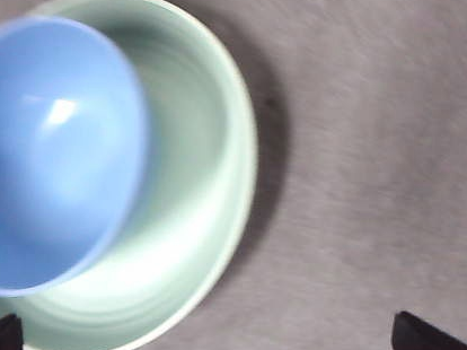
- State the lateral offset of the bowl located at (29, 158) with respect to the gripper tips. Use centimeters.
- Something like 10.8 centimeters to the left.
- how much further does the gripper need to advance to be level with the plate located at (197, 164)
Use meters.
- Approx. 0.167 meters.
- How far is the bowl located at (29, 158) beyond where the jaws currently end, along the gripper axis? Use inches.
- About 7.7 inches along the axis.
